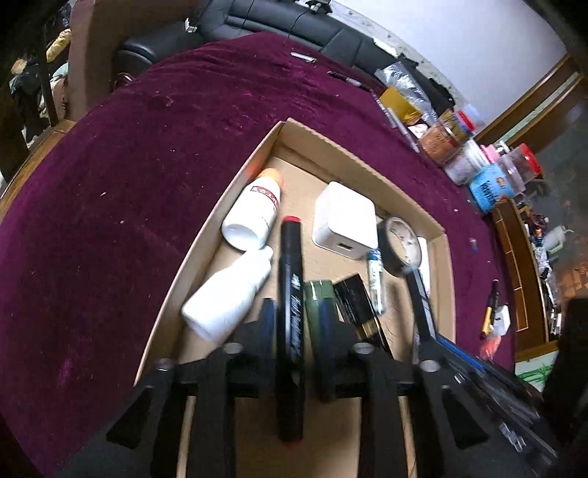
how far is it the point at (365,356) to the point at (465,286)
I need it in inches. Use a full sentence.
=> The actual distance between the point at (365,356) and the point at (465,286) is close to 11.6 inches.
how far is it the point at (252,369) to the point at (368,164)
I need it in inches. Use a full sentence.
=> The actual distance between the point at (252,369) and the point at (368,164) is close to 10.0 inches.
how far is it the point at (185,394) to the point at (214,75)
I need it in inches. Use a full sentence.
=> The actual distance between the point at (185,394) and the point at (214,75) is close to 11.7 inches.
How far does the camera sit from the point at (465,286), in inches? Use a full sentence.
=> The distance from the camera to the point at (465,286) is 10.3 inches.
What depth would a depth sensor at the camera report for the point at (185,394), in inches? Use a full sentence.
=> The point at (185,394) lies at roughly 2.6 inches from the camera.
